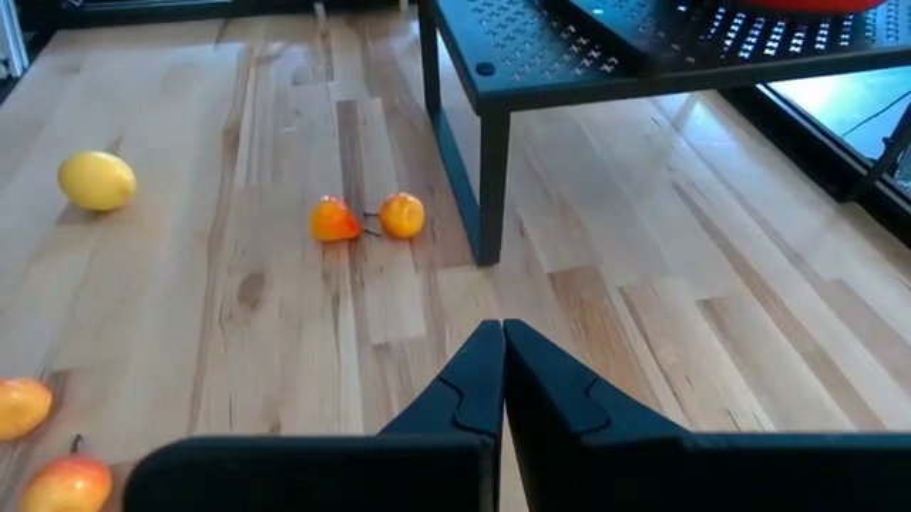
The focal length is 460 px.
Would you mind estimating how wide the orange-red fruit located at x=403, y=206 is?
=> 31 mm.
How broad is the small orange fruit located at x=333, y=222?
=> 31 mm.
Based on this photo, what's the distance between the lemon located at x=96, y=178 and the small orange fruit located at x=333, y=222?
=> 176 mm.
